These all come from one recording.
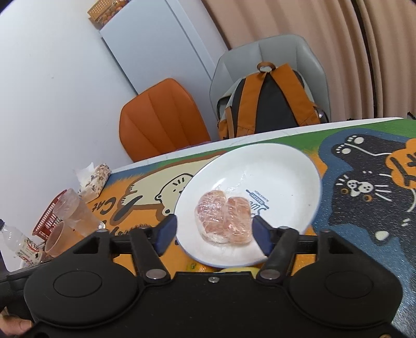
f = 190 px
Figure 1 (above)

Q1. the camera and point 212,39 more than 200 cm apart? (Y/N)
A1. N

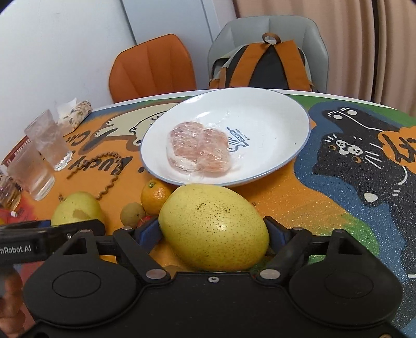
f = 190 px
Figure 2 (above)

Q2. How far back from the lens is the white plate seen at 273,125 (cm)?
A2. 25.0 cm or so.

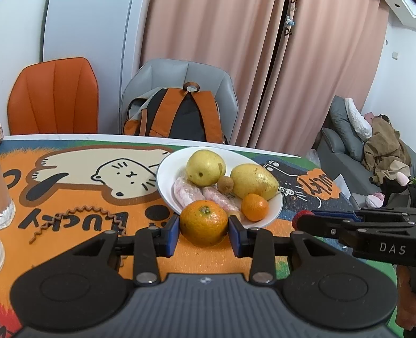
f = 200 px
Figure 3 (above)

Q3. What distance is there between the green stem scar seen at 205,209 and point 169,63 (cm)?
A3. I'd say 81.3 cm.

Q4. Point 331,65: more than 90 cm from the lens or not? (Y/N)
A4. Y

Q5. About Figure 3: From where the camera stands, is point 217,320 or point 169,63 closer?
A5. Point 217,320 is nearer.

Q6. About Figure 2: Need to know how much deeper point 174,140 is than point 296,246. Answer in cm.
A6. Point 174,140 is farther by 16.2 cm.

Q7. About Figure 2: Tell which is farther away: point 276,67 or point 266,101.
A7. Point 276,67 is further away.

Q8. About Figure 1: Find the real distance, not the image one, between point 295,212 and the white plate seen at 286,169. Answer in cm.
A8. approx 7.2 cm

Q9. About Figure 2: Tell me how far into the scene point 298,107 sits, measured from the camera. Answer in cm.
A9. 21.8 cm, roughly.

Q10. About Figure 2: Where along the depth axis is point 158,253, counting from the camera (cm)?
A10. Its depth is about 16.5 cm.

